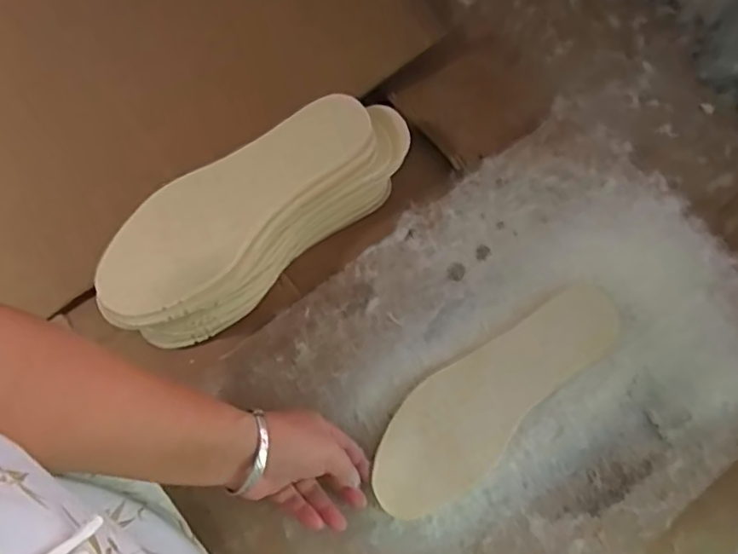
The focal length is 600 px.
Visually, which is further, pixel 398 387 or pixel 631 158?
pixel 631 158

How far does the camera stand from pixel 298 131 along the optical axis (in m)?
0.53

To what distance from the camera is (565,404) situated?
0.54m

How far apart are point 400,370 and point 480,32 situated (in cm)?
37.6

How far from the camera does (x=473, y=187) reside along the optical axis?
1.930ft

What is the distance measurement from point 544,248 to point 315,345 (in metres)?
0.23

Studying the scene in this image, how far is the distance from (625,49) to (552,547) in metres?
0.53

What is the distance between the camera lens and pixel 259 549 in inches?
20.14

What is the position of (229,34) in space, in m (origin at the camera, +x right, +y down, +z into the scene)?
(-0.179, -0.311, 0.772)

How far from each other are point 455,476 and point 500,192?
26.7 centimetres

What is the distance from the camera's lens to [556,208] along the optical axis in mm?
580

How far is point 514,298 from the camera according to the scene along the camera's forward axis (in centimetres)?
55.9

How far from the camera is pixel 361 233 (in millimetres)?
601

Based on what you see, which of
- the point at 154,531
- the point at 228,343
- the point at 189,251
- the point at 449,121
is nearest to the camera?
the point at 154,531

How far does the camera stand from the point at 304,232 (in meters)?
0.56

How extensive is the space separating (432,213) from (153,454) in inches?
13.05

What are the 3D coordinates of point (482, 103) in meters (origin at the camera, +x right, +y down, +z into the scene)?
(0.120, -0.182, 0.633)

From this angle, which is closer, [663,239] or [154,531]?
[154,531]

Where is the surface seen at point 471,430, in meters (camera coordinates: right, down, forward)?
(0.090, 0.135, 0.529)

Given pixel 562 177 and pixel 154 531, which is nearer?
pixel 154 531

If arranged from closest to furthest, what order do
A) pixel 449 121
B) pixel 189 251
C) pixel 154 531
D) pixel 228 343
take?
pixel 154 531 → pixel 189 251 → pixel 228 343 → pixel 449 121

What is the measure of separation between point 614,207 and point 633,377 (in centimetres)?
16.3

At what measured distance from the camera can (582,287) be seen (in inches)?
21.89
